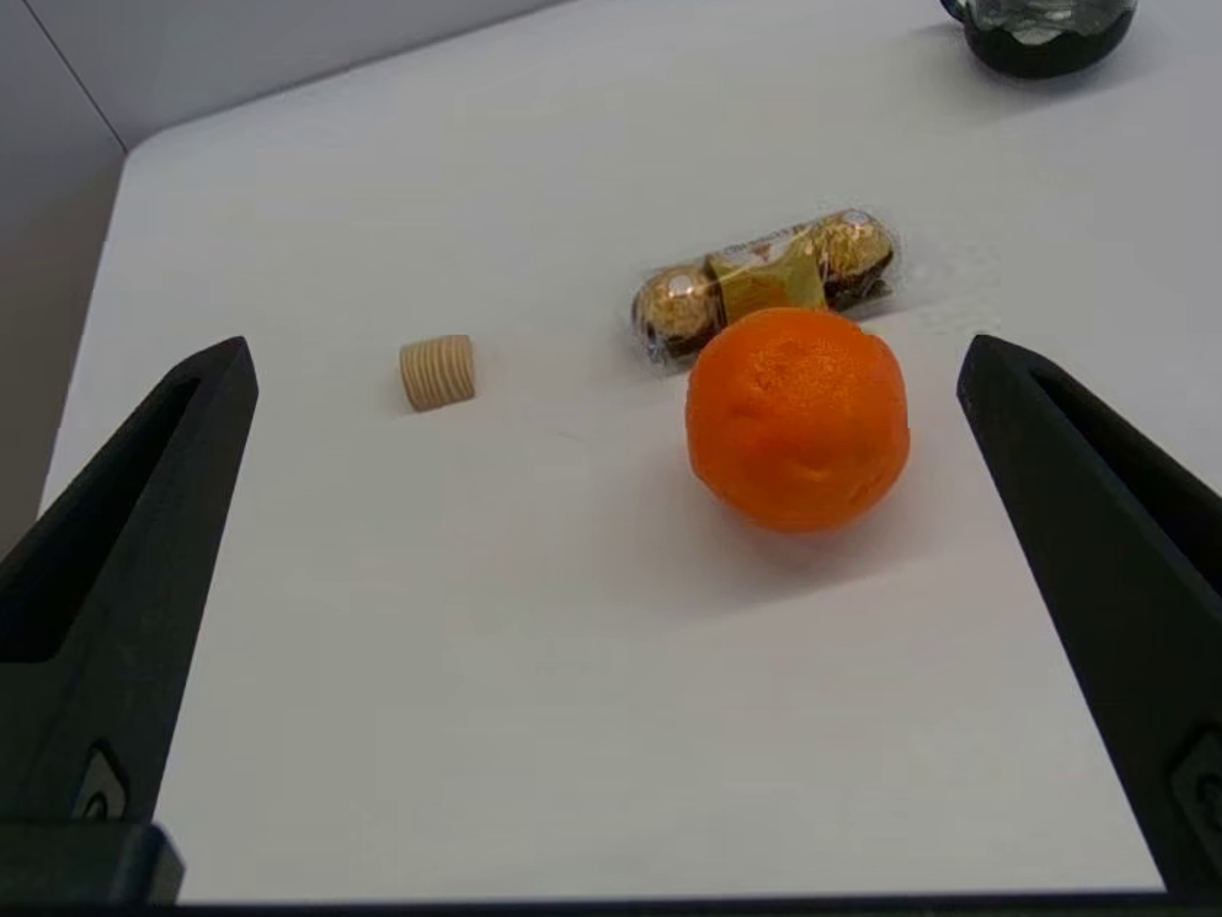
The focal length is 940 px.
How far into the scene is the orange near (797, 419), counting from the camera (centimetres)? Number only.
29.0
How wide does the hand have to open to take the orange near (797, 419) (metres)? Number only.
0.069
